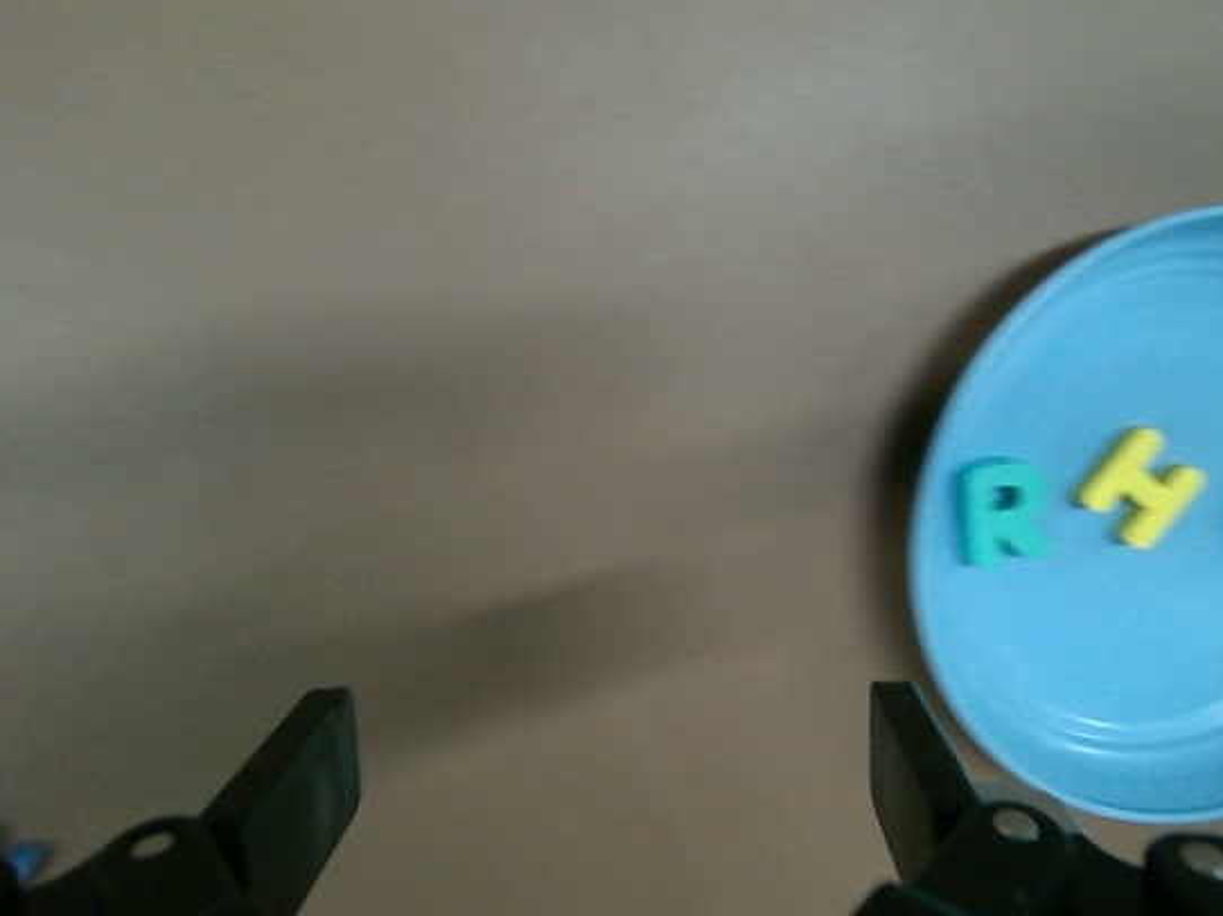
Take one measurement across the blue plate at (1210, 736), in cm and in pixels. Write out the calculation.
True size ≈ 19.0 cm
Edge pixels: (1148, 224), (1148, 822)
Size in pixels = 822 − 224 = 598 px
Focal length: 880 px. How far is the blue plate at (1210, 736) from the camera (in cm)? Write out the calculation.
Distance from the camera = focal length × true size / size in pixels = 880 × 19.0 / 598 = 28.0 cm
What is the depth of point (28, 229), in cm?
23.3
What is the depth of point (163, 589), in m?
0.252
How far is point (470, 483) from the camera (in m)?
0.259
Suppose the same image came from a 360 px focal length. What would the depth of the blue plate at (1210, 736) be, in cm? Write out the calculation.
Distance from the camera = focal length × true size / size in pixels = 360 × 19.0 / 598 = 11.4 cm
